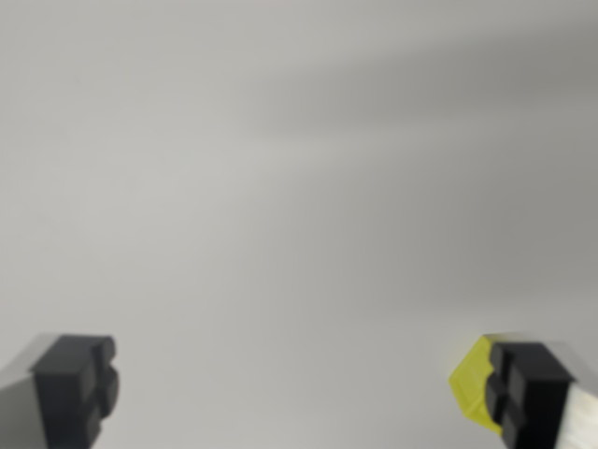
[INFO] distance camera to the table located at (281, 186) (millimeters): 401
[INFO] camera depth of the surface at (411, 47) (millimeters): 371
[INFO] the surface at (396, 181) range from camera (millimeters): 397
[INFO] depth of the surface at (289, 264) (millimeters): 418
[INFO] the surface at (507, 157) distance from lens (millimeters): 389
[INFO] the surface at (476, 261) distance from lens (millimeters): 412
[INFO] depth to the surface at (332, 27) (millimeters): 370
